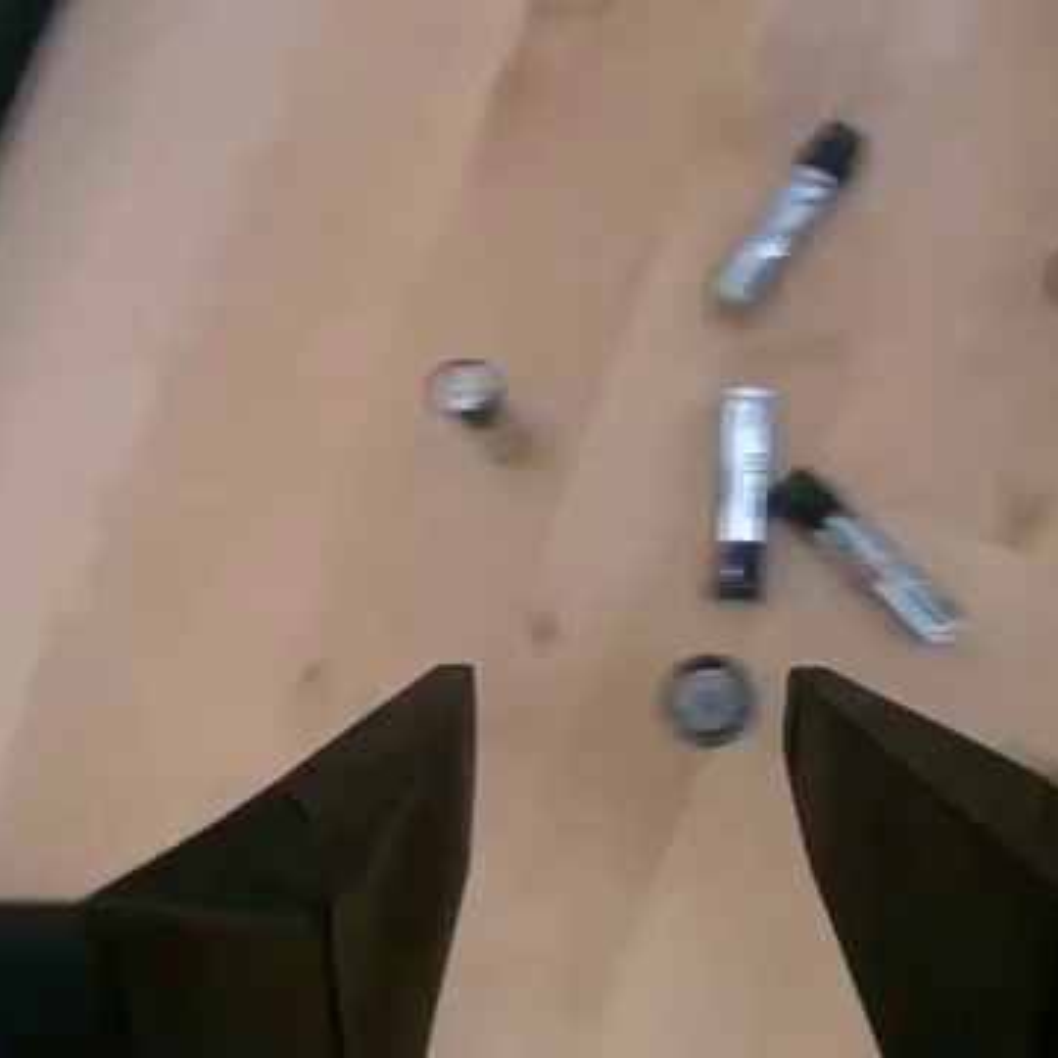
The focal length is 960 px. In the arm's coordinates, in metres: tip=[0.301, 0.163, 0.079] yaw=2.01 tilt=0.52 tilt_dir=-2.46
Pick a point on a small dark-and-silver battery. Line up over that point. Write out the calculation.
Small dark-and-silver battery: pixel (709, 703)
Spot straight below the gripper: (672, 697)
Gap right in the image ≈ 0.008 m
Gap up in the image ≈ 0.000 m
Image right, in the arm's axes = (cos(yaw), sin(yaw)) = (cos(2.01), sin(2.01)) = (-0.425, 0.905)
Image up, in the arm's axes = (-sin(yaw), cos(yaw)) = (-0.905, -0.425)
Move = gap right × image right + gap up × image up = 0.008 × (-0.425, 0.905) + 0.000 × (-0.905, -0.425) = (-0.003, 0.007) m
New position = tip + move = (0.301, 0.163) + (-0.003, 0.007) = (0.298, 0.170) m
Distance to move = √((-0.003)² + 0.007²) = 0.008 m
Lined up before the move (within 0.02 m)? 0.008 < 0.02, so yes
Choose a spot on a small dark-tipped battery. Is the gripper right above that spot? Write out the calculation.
Small dark-tipped battery: pixel (821, 174)
Spot straight below the gripper: (672, 697)
Gap right in the image ≈ 0.033 m
Gap up in the image ≈ 0.105 m
Image right, in the arm's axes = (cos(yaw), sin(yaw)) = (cos(2.01), sin(2.01)) = (-0.425, 0.905)
Image up, in the arm's axes = (-sin(yaw), cos(yaw)) = (-0.905, -0.425)
Move = gap right × image right + gap up × image up = 0.033 × (-0.425, 0.905) + 0.105 × (-0.905, -0.425) = (-0.109, -0.015) m
New position = tip + move = (0.301, 0.163) + (-0.109, -0.015) = (0.192, 0.148) m
Distance to move = √((-0.109)² + (-0.015)²) = 0.110 m
Lined up (within 0.02 m)? 0.110 ≥ 0.02, so no
